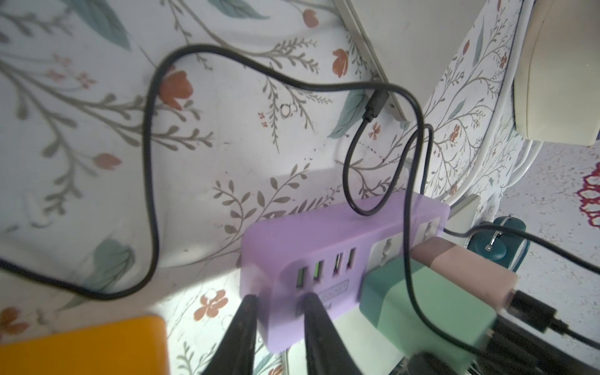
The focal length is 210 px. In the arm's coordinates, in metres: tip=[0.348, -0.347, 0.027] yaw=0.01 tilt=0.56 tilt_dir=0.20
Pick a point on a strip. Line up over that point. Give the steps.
Strip: pixel (325, 240)
Going straight down, the gripper lands at: (286, 304)
Gap right in the picture ~ 0.019 m
Gap up in the picture ~ 0.026 m
Picture right, in the arm's axes = (cos(yaw), sin(yaw)) = (cos(0.01), sin(0.01)) = (1.000, 0.010)
Picture up, in the arm's axes = (-sin(yaw), cos(yaw)) = (-0.010, 1.000)
Move = gap right * picture right + gap up * picture up = 0.019 * (1.000, 0.010) + 0.026 * (-0.010, 1.000) = (0.019, 0.026) m
New position = tip + move = (0.348, -0.347) + (0.019, 0.026) = (0.367, -0.321) m
Length of the move = sqrt(0.019**2 + 0.026**2) = 0.032 m
Lined up already (within 0.02 m)? 0.032 >= 0.02, so no
